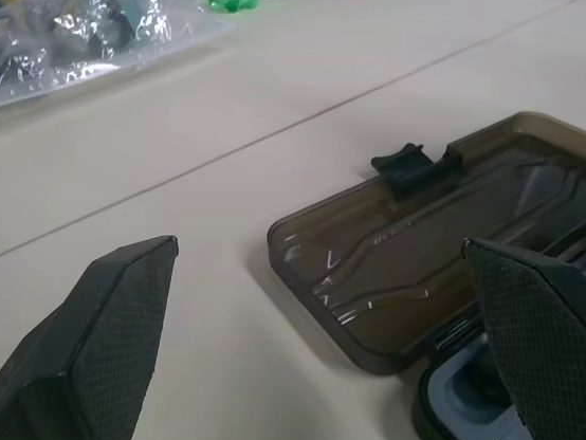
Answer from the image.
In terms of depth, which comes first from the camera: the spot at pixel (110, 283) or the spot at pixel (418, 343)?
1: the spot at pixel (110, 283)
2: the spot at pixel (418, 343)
1
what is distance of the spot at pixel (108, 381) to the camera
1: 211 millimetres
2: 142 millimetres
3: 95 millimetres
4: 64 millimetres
4
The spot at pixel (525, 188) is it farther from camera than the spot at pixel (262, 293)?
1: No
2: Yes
2
